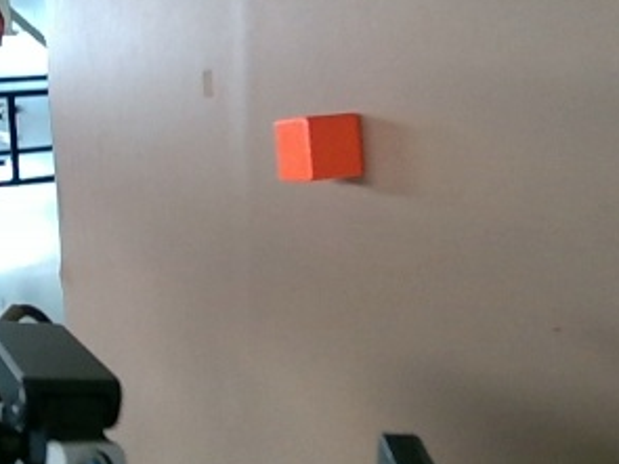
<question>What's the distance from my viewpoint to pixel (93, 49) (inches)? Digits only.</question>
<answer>45.3</answer>
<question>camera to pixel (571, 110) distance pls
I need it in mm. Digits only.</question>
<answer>463</answer>
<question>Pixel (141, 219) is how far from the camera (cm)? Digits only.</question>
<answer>107.3</answer>
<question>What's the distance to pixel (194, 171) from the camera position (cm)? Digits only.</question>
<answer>90.3</answer>
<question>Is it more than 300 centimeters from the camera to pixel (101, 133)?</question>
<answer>No</answer>
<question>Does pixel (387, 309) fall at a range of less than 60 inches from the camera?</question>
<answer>Yes</answer>
